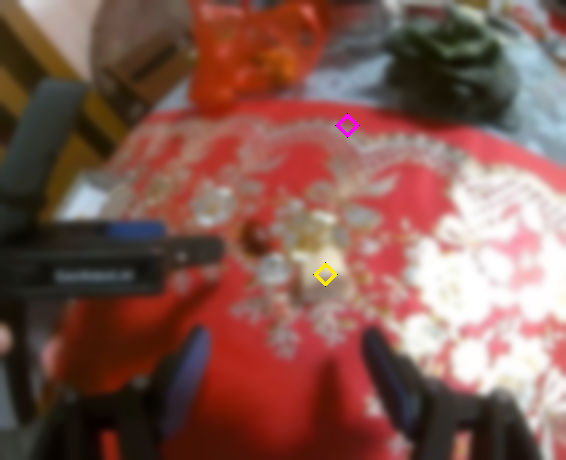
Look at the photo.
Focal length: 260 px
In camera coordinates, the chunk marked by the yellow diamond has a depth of 147 millimetres.
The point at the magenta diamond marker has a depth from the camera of 249 millimetres.
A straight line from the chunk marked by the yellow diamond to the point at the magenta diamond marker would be 173 millimetres long.
